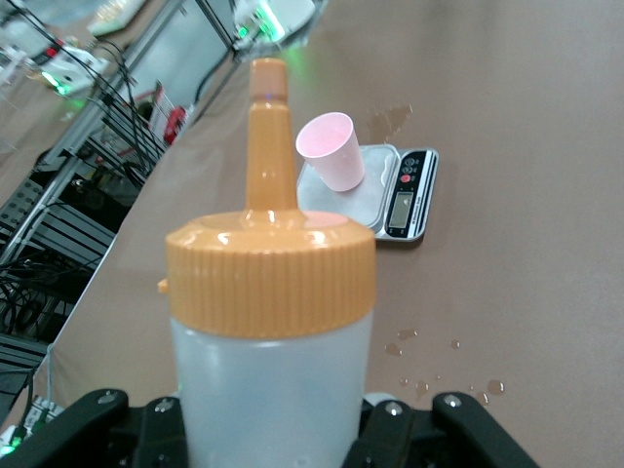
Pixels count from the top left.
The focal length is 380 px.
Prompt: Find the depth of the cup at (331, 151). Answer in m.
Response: about 0.458 m

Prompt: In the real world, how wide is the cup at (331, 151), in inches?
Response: about 2.5 in

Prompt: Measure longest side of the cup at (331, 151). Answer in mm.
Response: about 104 mm

